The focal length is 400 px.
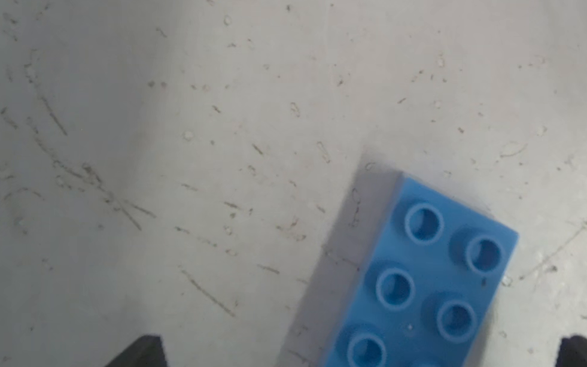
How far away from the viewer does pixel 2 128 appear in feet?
0.466

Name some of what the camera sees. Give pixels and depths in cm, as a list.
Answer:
- light-blue brick (407, 323): 10.4 cm

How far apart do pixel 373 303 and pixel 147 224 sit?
0.238 ft

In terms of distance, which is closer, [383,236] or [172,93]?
[383,236]

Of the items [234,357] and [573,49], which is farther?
[234,357]

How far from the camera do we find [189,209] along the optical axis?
0.132 metres

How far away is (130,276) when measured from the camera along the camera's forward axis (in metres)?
0.138

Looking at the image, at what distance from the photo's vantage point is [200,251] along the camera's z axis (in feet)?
0.435

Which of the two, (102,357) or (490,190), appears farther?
(102,357)

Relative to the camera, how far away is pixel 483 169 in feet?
0.368

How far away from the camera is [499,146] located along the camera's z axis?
0.363ft

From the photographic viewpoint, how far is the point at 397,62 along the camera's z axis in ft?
0.376

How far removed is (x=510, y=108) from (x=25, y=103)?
14.8 cm

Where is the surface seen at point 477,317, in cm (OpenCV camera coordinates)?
(4.7, 3.2, 10.0)

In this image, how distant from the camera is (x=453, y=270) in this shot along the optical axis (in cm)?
10.0

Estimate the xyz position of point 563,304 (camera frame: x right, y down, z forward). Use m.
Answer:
(0.080, 0.034, 0.111)

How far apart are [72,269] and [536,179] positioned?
142 mm

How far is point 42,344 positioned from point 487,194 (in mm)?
141
